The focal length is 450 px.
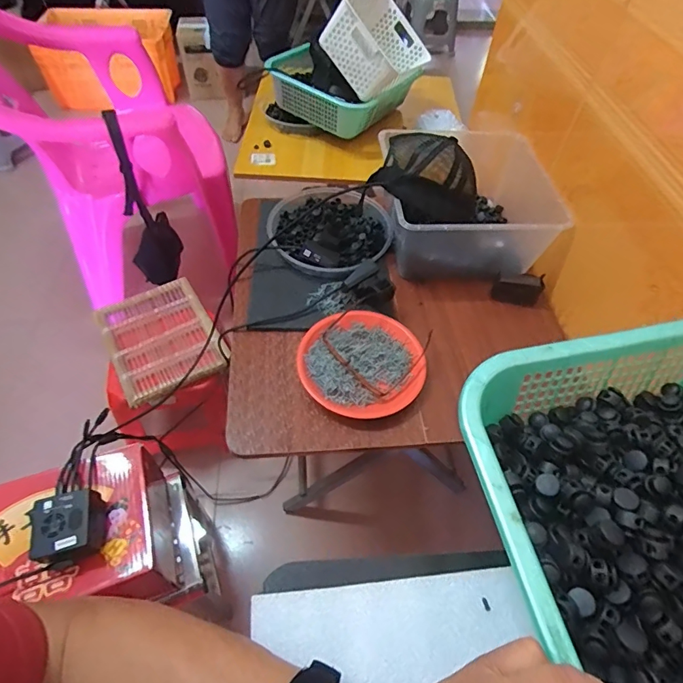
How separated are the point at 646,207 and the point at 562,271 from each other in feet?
0.646

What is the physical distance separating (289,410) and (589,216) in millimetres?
566

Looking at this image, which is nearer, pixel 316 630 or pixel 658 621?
pixel 658 621

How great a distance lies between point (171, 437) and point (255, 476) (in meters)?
0.227

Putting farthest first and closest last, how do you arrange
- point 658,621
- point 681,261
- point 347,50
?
point 347,50
point 681,261
point 658,621

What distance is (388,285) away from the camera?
29.46 inches

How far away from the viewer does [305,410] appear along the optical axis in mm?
676

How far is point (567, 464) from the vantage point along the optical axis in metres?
0.354

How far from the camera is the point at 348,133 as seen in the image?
3.879ft

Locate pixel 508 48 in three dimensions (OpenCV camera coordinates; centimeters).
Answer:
(46.9, -82.1, 127.4)

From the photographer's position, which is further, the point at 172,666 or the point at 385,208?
the point at 385,208

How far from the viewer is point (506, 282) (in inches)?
31.59

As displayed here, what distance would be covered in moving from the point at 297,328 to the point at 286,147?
2.217ft

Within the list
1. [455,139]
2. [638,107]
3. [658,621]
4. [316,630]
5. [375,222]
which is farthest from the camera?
[375,222]

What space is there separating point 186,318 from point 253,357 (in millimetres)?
483

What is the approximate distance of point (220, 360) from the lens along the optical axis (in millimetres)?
1012

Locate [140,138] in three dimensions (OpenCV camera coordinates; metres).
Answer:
(-0.468, -0.474, 1.060)

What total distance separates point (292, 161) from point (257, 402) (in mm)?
742

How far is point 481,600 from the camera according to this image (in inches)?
13.37

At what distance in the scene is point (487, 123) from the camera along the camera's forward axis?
1.249 metres

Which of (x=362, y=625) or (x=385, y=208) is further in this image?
(x=385, y=208)

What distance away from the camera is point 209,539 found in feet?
3.524

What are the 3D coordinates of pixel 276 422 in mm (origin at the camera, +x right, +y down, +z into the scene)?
(-94, 117, 658)
